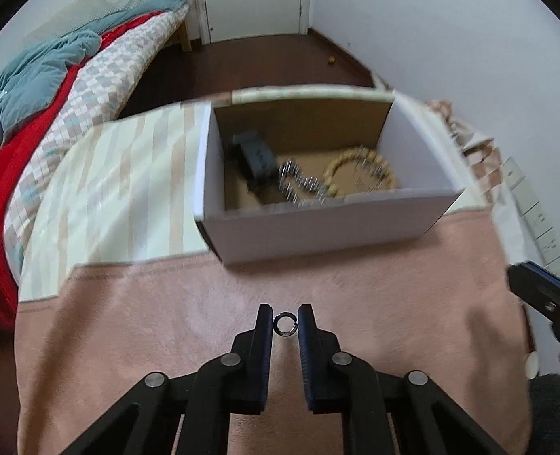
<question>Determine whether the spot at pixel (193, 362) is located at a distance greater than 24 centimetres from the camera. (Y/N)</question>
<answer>N</answer>
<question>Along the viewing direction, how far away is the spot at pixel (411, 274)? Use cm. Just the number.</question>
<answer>18.6</answer>
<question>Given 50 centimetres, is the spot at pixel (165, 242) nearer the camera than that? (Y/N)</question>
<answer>Y</answer>
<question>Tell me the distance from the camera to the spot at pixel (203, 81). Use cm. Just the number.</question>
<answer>122.7</answer>
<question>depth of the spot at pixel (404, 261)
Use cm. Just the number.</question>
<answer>19.2</answer>
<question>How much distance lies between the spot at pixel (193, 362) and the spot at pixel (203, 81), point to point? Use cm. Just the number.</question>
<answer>149.1</answer>
